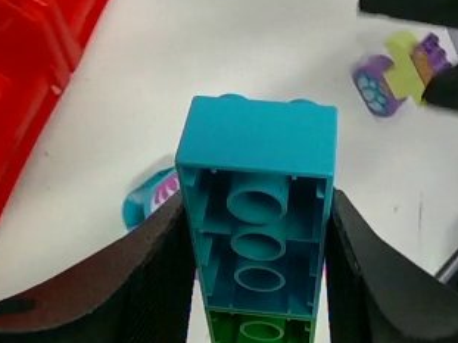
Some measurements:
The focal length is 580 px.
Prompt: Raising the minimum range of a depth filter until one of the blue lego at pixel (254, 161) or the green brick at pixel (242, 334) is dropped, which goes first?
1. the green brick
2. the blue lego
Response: 2.

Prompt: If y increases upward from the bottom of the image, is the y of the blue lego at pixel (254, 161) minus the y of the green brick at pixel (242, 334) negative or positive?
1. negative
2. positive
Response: 2.

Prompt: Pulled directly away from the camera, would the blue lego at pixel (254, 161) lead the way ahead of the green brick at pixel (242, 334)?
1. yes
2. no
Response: 2.

